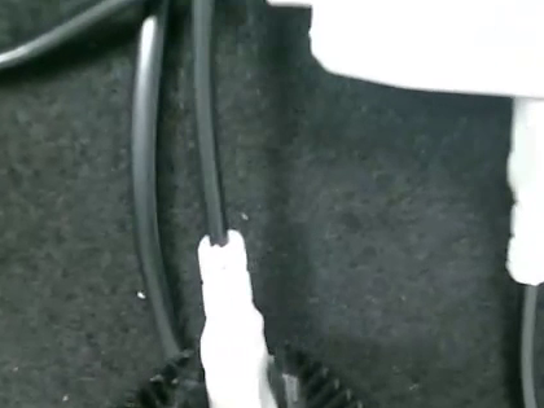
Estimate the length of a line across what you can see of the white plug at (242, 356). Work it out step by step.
True span ≈ 1.4 cm
Opposite edges: (201, 358), (267, 355)
Span in pixels = √((267 - 201)² + (358 - 355)²) = 66 px
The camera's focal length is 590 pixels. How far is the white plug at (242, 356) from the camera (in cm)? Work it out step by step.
Depth = focal length · true span / span in pixels = 590 · 1.4 / 66 = 12.5 cm
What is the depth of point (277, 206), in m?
0.121
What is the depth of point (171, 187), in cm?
11.8
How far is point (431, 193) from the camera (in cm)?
12.1
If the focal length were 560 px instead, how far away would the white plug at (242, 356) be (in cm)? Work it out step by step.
Depth = focal length · true span / span in pixels = 560 · 1.4 / 66 = 11.9 cm
